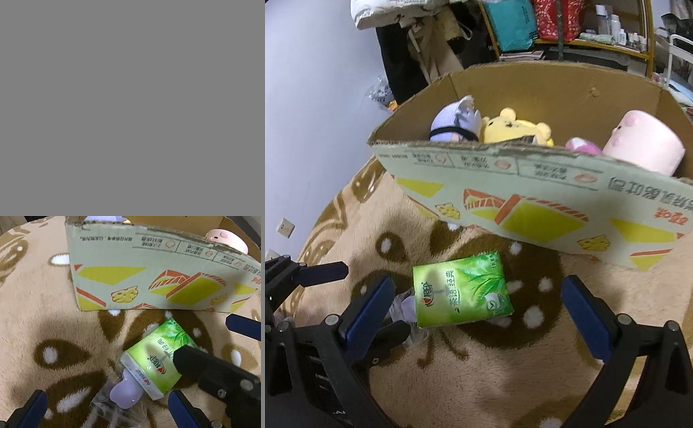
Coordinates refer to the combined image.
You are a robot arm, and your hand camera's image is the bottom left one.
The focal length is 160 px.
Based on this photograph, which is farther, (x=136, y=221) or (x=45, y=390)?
(x=136, y=221)

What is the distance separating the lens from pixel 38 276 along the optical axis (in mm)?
200

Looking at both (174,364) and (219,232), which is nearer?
(174,364)

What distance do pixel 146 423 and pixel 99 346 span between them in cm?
9.9

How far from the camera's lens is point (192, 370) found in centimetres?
8.4

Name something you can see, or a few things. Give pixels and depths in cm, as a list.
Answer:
- brown patterned blanket (11, 344): 15.1 cm

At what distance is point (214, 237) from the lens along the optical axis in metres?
0.184

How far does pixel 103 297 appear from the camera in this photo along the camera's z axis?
0.161 m

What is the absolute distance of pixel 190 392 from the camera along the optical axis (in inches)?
6.58

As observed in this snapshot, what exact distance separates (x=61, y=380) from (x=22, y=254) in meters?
0.237

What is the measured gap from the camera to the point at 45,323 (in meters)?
0.167

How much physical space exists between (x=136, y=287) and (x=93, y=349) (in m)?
0.078

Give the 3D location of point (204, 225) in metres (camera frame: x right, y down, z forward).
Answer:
(0.137, -0.176, 0.227)

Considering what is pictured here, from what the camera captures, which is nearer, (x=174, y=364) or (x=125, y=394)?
(x=174, y=364)

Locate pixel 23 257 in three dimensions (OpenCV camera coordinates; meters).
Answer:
(-0.179, -0.122, 0.219)

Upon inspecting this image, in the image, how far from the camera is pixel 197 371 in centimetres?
8.1

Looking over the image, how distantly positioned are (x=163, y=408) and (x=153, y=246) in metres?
0.159

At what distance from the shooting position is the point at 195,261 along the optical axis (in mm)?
128
